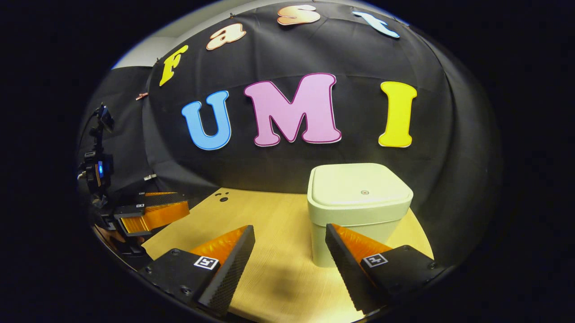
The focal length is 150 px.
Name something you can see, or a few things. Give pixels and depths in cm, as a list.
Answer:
- garbage bin (359, 211): 19.3 cm

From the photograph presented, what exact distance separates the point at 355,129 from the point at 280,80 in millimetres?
340

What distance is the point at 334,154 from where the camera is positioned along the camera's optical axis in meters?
0.545

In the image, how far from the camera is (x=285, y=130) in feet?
1.775

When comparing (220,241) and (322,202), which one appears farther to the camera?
(322,202)

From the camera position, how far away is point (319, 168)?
0.360 metres

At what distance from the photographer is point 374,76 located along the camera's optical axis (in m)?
0.340

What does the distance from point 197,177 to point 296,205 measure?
67.8cm

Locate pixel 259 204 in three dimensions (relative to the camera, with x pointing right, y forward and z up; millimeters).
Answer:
(-142, 680, -216)

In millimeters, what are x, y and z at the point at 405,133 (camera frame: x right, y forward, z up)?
(457, 406, 141)

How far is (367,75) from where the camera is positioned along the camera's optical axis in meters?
0.347

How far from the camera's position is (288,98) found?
47.1cm

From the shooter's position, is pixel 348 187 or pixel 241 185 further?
pixel 241 185

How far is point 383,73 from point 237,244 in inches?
24.78

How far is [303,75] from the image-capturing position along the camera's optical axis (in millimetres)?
412

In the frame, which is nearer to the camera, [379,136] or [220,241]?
[220,241]

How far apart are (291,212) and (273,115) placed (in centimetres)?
45.3

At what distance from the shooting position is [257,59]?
16.11 inches
